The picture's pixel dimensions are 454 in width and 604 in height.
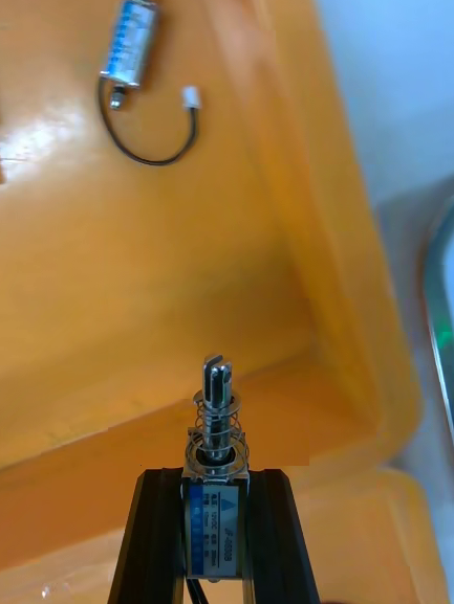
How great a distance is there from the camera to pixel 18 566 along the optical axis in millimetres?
183

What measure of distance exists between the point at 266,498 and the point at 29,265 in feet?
0.509

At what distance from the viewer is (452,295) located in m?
0.221

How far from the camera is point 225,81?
6.58 inches

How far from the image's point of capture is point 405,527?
195 millimetres

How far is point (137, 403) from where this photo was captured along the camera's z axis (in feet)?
0.753

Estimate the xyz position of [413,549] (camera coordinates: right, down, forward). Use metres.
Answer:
(0.089, 0.119, 0.202)

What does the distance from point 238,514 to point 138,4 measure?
0.539 ft

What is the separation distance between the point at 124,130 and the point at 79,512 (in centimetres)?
17.7

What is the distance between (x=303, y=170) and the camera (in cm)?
12.7

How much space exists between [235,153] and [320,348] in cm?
11.1

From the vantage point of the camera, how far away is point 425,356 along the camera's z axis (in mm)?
238

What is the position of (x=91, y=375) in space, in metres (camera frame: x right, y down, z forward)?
(-0.072, 0.039, 0.219)

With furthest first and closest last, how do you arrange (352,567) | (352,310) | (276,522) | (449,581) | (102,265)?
(449,581)
(352,567)
(102,265)
(352,310)
(276,522)

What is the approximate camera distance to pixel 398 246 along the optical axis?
20.9cm

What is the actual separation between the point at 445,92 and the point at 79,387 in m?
0.229

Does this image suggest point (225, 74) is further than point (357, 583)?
No

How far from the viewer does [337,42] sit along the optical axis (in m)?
0.168

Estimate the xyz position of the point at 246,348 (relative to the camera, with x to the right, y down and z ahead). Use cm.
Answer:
(1.1, 2.5, 22.2)

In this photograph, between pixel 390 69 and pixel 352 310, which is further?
pixel 390 69

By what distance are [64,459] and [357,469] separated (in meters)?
0.157

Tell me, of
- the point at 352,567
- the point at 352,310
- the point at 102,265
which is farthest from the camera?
the point at 352,567

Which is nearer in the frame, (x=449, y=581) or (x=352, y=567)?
(x=352, y=567)
